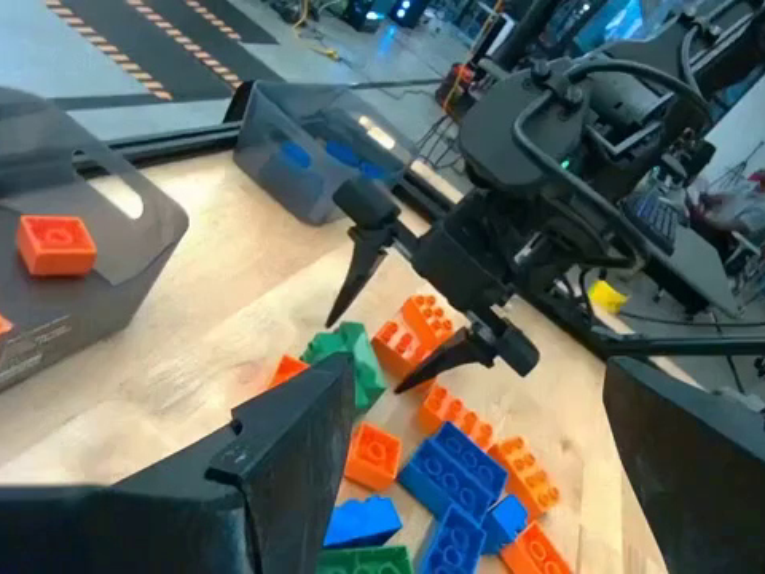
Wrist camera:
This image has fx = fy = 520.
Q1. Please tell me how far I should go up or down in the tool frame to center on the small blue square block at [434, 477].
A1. down 0.190 m

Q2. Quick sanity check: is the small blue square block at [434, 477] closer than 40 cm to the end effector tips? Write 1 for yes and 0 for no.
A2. 1

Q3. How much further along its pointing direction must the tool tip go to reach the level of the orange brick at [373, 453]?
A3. 0.195 m

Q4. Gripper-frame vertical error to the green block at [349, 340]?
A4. down 0.107 m

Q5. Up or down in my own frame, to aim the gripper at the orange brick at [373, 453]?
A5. down

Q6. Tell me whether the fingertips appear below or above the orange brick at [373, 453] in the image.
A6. above

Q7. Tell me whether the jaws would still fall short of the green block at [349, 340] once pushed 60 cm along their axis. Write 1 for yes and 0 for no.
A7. 0

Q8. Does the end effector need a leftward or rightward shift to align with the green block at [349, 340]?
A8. left

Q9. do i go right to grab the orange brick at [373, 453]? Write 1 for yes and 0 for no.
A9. 0

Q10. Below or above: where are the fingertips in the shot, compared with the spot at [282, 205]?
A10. below

